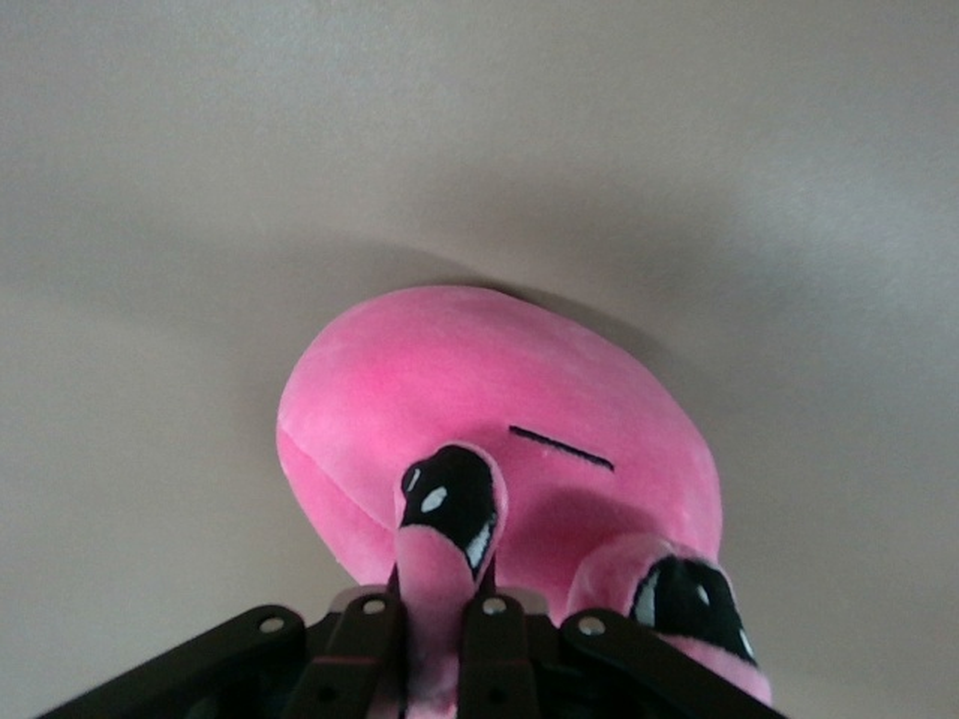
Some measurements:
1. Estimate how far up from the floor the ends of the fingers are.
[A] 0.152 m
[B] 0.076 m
[A]
